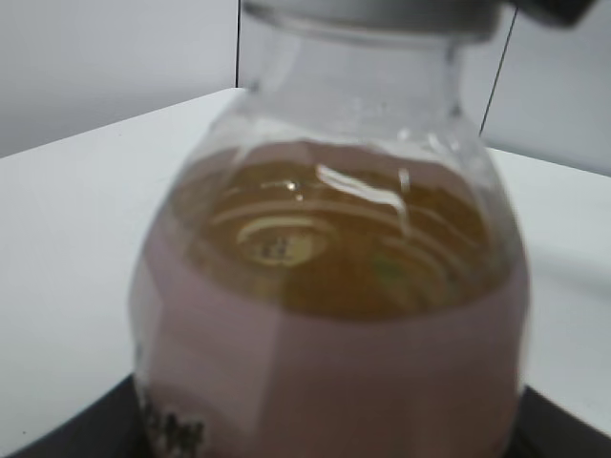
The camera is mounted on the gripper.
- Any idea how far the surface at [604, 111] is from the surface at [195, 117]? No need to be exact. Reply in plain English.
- Roughly 47 cm.
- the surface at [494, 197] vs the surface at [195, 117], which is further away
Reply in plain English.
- It's the surface at [195, 117].
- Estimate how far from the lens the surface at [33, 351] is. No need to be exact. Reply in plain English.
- Maybe 24 cm.
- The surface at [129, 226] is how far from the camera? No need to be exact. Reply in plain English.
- 35 cm from the camera.
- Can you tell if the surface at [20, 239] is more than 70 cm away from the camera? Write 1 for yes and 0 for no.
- 0
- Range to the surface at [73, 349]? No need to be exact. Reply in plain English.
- Its depth is about 25 cm.
